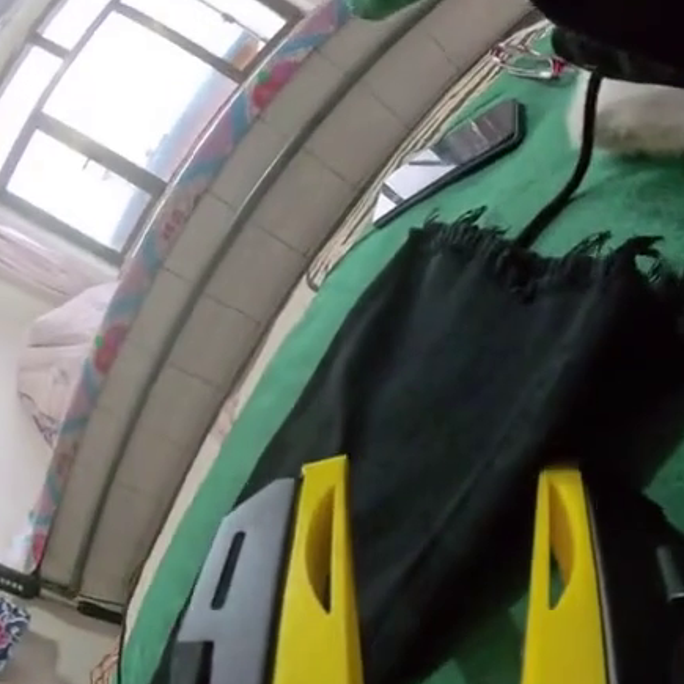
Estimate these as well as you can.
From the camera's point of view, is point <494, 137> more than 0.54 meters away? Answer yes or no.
No.
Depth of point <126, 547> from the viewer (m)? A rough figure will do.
1.44 meters.
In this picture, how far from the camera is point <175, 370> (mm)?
1321 millimeters.
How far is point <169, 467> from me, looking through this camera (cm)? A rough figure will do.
140 centimeters.
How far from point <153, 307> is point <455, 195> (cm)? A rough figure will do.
106 centimeters.
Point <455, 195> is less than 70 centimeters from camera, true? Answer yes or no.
Yes.
